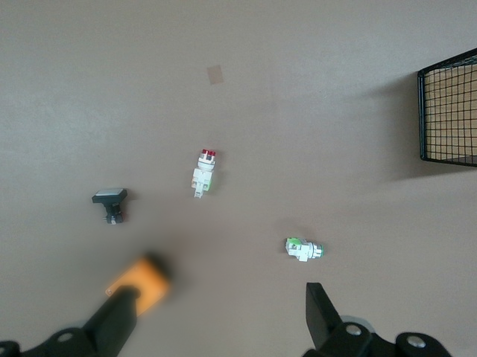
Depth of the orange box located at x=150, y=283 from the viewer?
It's roughly 19.1in from the lens.
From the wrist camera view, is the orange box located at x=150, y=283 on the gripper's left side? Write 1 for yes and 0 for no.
1
